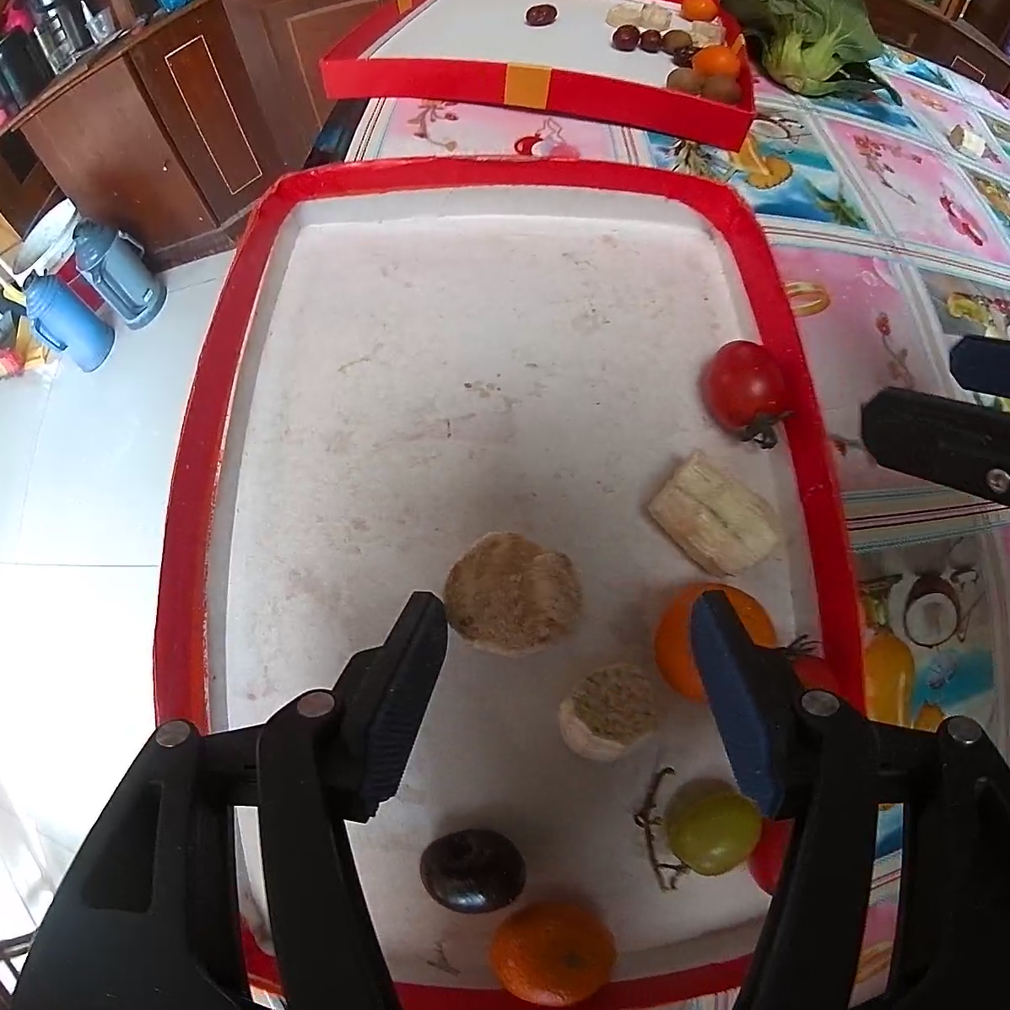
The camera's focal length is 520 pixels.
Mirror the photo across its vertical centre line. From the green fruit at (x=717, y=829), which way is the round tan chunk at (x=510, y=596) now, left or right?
right
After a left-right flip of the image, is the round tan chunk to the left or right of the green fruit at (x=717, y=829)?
right
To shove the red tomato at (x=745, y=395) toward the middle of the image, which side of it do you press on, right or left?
right
